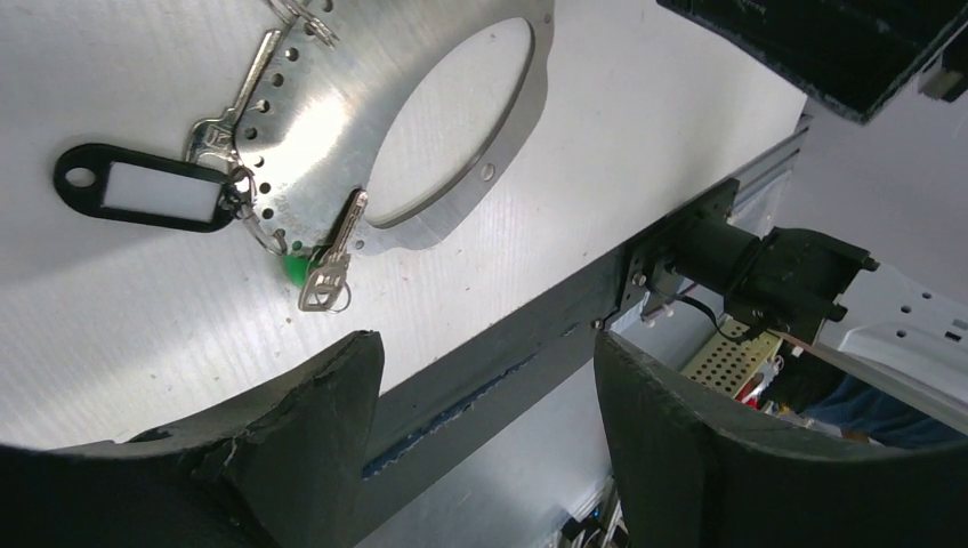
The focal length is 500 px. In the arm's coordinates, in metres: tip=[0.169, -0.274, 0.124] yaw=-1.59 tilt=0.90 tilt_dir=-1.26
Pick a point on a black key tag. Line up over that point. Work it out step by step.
Black key tag: pixel (126, 185)
Going straight down, the gripper lands at: (317, 241)
Offset right in the picture: about -0.052 m
Offset up in the picture: about 0.042 m
Picture right, in the arm's axes = (cos(yaw), sin(yaw)) = (cos(-1.59), sin(-1.59)) = (-0.019, -1.000)
Picture up, in the arm's axes = (-sin(yaw), cos(yaw)) = (1.000, -0.019)
Move = offset right * picture right + offset up * picture up = -0.052 * (-0.019, -1.000) + 0.042 * (1.000, -0.019) = (0.043, 0.051) m
Target = tip + move = (0.169, -0.274) + (0.043, 0.051) = (0.212, -0.223) m
Distance to move = sqrt(0.043^2 + 0.051^2) = 0.067 m
Already lined up (within 0.02 m)? 0.067 >= 0.02, so no
